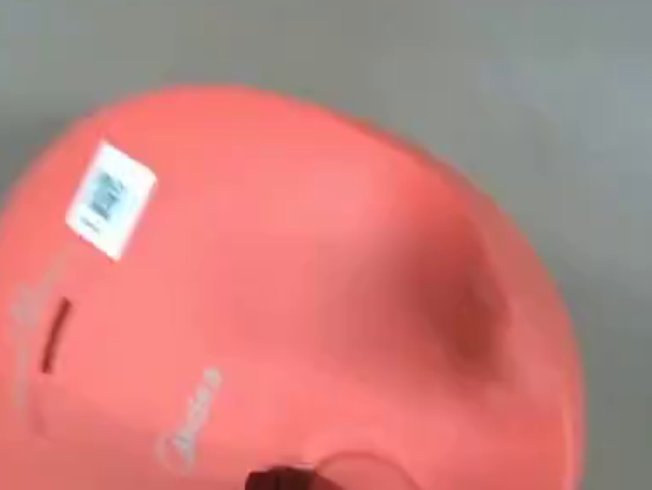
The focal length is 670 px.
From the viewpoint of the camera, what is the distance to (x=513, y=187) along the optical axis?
1.273ft

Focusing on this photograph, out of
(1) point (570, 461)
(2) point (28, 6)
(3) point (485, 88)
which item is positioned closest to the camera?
(1) point (570, 461)

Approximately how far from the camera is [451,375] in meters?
0.153

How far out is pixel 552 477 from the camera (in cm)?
15.4

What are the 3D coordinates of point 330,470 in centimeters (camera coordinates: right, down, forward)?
(0.1, 5.4, 15.7)

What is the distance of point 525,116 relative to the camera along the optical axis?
1.252 feet

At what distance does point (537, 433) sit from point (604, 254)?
0.914 ft

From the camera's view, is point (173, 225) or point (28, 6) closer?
point (173, 225)

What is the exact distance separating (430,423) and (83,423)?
0.089 meters

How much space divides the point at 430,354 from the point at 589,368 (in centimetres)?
30.1

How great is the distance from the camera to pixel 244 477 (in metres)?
0.162

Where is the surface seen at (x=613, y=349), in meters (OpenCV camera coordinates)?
(0.179, 0.065, 0.414)

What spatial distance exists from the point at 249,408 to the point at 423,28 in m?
0.267

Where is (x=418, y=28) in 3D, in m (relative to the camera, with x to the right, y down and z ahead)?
(0.049, -0.115, 0.366)

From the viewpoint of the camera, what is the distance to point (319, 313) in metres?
0.156

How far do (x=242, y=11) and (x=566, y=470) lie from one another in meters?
0.282

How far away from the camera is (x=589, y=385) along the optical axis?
41.6cm

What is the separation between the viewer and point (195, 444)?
16.4 centimetres

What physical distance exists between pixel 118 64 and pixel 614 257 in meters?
0.303

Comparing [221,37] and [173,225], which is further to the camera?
[221,37]

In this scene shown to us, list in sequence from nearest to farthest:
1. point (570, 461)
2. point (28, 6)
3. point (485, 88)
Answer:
point (570, 461)
point (28, 6)
point (485, 88)

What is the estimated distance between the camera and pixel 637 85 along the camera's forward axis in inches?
15.23

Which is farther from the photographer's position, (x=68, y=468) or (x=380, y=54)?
(x=380, y=54)
